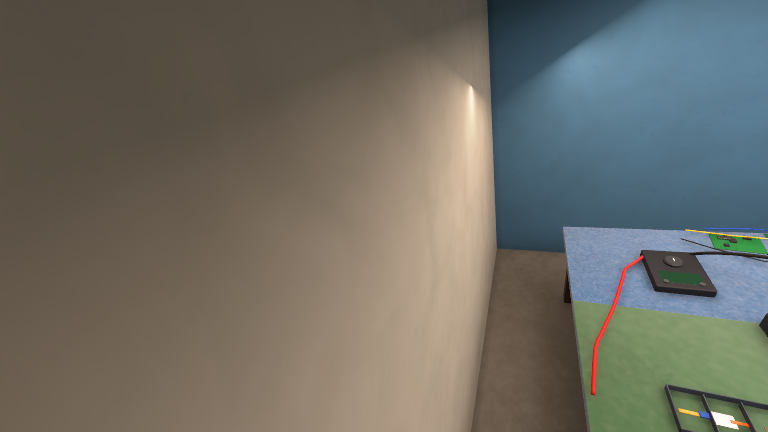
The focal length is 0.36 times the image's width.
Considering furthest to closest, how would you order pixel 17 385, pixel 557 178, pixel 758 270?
pixel 557 178
pixel 758 270
pixel 17 385

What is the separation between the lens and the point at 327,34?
47.9 centimetres

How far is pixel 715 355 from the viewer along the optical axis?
135.4cm

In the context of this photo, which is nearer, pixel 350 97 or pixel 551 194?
pixel 350 97

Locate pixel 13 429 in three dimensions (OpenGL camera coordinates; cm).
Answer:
(-23.9, -13.8, -19.3)

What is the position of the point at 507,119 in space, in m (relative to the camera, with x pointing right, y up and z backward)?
(1.055, 0.824, -2.545)

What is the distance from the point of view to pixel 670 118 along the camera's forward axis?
213.9 centimetres

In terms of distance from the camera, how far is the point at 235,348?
340 mm

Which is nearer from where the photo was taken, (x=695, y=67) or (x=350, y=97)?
(x=350, y=97)

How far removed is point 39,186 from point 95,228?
0.136 ft

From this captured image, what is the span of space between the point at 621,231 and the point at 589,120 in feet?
2.900

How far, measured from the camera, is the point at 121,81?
0.239 m

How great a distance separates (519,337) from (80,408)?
8.785ft

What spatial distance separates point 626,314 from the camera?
5.274 feet

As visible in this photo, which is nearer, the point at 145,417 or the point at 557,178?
the point at 145,417

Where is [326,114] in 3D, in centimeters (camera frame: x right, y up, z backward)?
(-9.3, 16.4, -48.2)

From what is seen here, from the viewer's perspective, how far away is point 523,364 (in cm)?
221.6

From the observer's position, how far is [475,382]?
2.070 meters

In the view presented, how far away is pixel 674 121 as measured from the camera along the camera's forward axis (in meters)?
2.140

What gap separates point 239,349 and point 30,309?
0.186 meters

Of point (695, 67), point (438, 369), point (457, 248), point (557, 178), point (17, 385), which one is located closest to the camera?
point (17, 385)

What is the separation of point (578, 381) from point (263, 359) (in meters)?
2.424

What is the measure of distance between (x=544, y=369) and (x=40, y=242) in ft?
8.644
